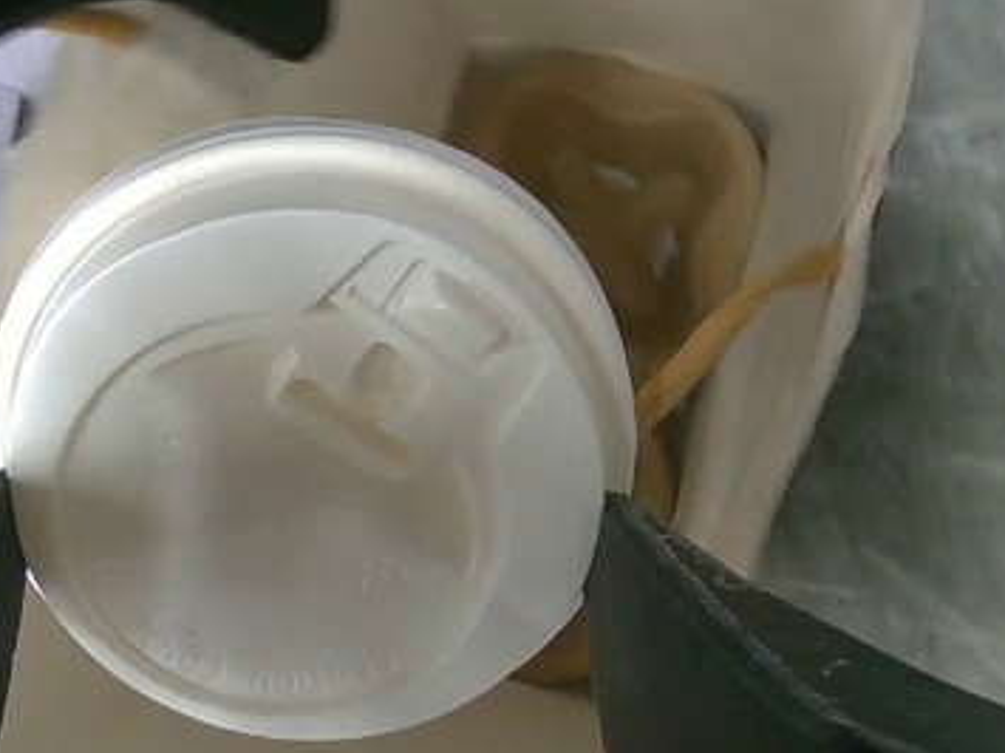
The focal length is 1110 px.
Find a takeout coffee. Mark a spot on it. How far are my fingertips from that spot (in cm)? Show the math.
Where the fingertips would meet: pixel (314, 515), depth ≈ 14.9 cm
Takeout coffee: pixel (307, 448), depth ≈ 13.7 cm
Ahead = object depth - fingertip depth = 13.7 - 14.9 = -1.2 cm
Right of the fingertips ≈ 0.0 cm
Down from the fingertips ≈ -1.0 cm
Total distance = √(ahead² + right² + down²) = √((-1.2)² + 0.0² + (-1.0)²) = 1.6 cm
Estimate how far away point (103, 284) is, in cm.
13.0
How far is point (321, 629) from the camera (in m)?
0.145
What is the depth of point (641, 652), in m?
0.119
